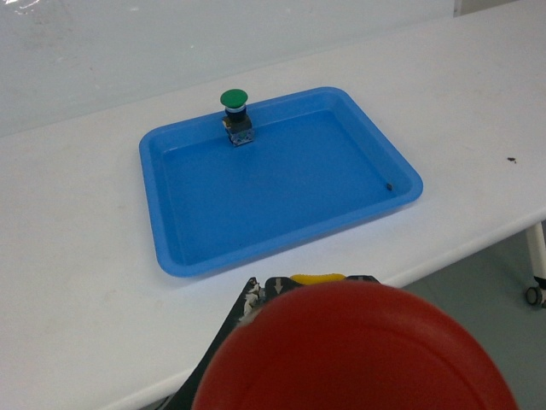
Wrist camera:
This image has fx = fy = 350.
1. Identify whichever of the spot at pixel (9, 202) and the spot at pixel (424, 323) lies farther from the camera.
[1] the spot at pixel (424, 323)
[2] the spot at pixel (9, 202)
2
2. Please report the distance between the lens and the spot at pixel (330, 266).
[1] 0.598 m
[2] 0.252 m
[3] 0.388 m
3
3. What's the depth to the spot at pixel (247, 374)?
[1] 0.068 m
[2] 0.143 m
1
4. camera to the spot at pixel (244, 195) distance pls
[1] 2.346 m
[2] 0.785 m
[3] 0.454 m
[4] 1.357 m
3
